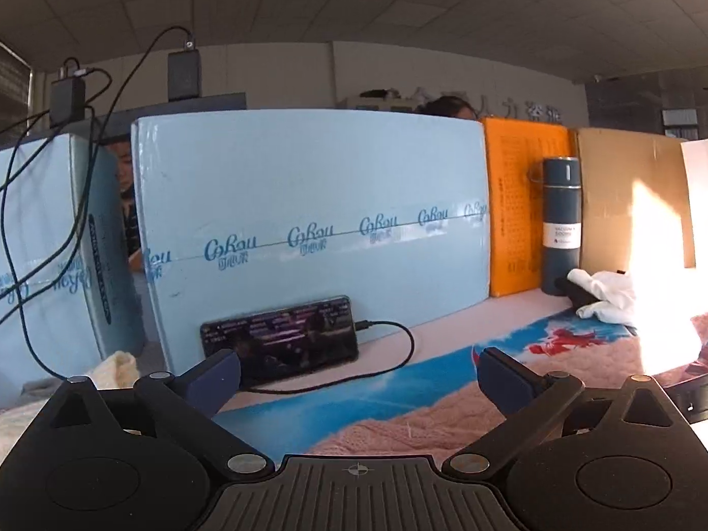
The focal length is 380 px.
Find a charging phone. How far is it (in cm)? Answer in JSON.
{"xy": [282, 343], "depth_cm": 37.0}
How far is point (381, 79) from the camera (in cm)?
403.3
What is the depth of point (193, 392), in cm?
9.8
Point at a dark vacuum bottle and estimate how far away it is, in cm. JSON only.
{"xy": [562, 226], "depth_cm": 52.7}
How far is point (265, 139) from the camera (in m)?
0.35
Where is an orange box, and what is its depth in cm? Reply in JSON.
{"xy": [526, 205], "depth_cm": 57.0}
